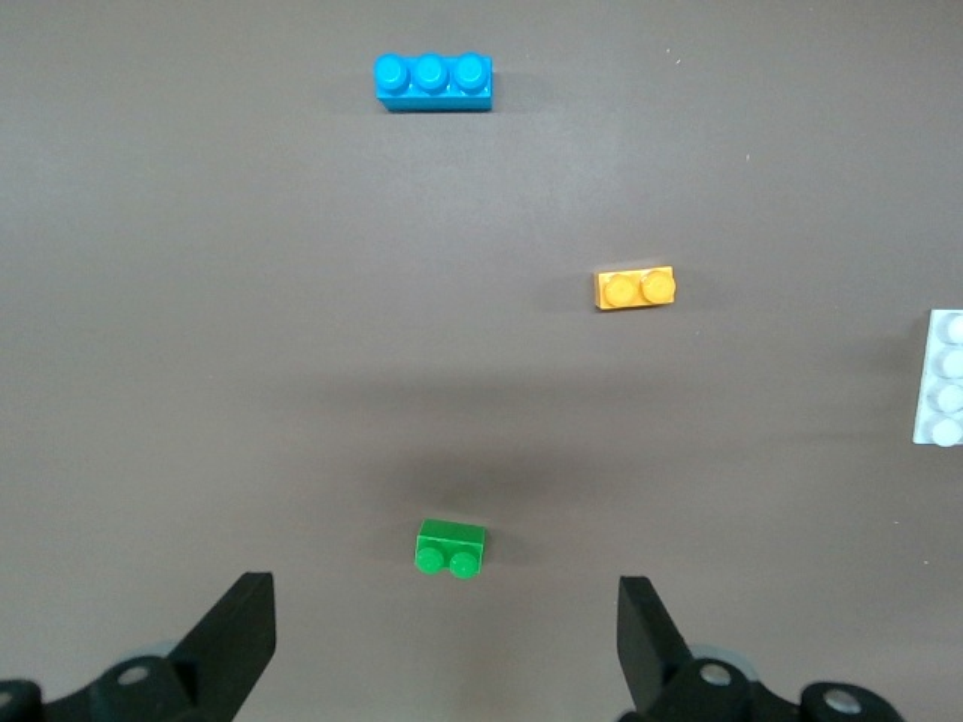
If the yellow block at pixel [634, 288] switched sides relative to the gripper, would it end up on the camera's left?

yes

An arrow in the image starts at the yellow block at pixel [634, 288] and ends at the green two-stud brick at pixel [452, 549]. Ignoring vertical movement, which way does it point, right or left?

left

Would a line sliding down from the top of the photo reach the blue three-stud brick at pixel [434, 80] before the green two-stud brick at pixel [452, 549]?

yes

